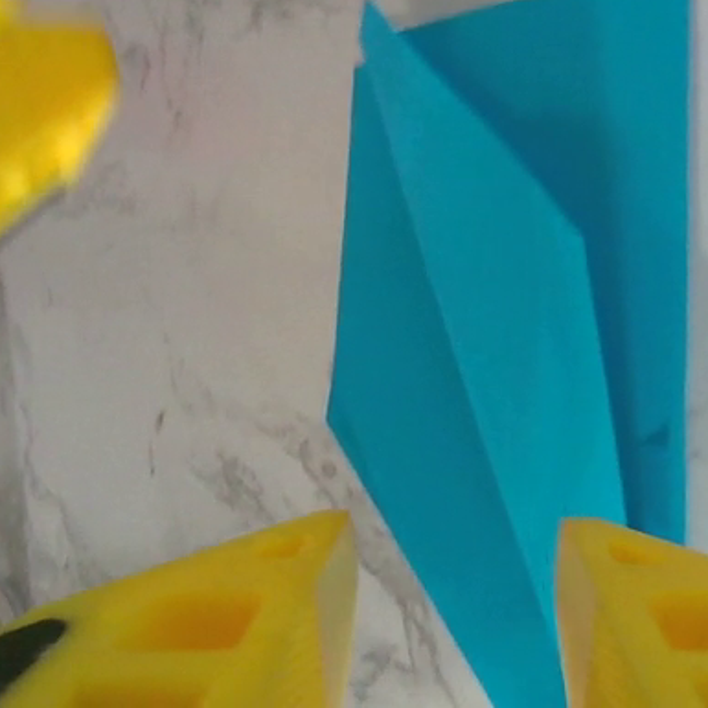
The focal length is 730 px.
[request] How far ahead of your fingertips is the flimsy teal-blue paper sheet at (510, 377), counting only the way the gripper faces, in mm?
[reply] roughly 60 mm
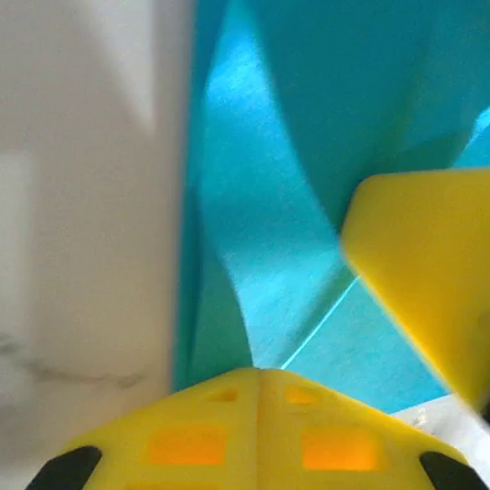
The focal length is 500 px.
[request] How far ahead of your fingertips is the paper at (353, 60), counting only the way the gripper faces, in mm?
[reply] roughly 18 mm
